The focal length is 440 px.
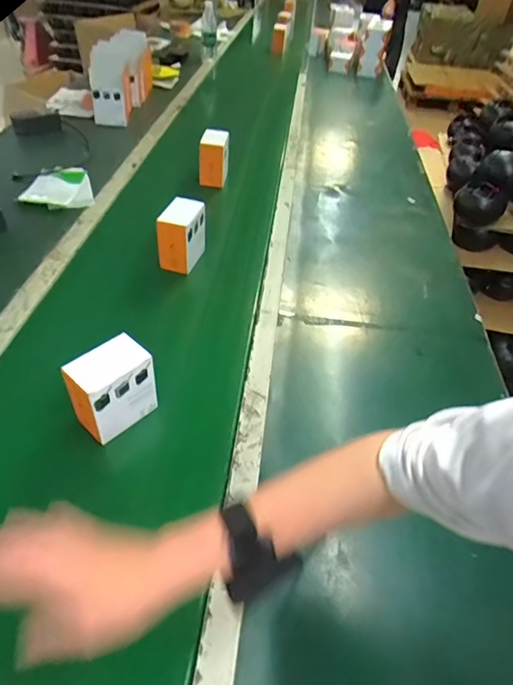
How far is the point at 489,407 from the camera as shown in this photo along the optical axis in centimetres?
28.6

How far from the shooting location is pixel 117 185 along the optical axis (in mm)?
1131

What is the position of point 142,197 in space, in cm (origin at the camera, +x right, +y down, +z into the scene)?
(-29.5, -37.5, 114.8)

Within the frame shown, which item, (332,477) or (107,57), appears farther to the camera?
(107,57)

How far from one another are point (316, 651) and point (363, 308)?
1.887 feet

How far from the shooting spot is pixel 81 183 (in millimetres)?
1106

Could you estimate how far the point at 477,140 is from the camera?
131.8 cm

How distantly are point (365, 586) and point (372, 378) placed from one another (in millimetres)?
395

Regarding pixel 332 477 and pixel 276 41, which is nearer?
pixel 332 477

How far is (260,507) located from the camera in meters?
0.351

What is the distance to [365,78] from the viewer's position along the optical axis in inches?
78.88

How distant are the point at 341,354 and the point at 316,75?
6.468 feet

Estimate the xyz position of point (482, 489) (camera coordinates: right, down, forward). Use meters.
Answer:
(0.129, 0.084, 0.252)

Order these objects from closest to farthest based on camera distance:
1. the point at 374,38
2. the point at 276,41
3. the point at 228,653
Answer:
1. the point at 228,653
2. the point at 374,38
3. the point at 276,41

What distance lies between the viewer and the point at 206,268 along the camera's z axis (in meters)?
0.940

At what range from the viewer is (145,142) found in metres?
1.288

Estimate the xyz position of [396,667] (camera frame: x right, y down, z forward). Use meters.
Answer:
(0.149, 0.345, 0.470)

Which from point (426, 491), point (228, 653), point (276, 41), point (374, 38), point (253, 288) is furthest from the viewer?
point (276, 41)

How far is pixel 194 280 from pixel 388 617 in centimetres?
66.7

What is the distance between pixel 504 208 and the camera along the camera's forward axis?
1.236 m

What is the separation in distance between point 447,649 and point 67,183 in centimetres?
117.1

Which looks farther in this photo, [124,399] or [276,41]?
[276,41]

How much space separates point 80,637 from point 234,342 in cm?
51.7
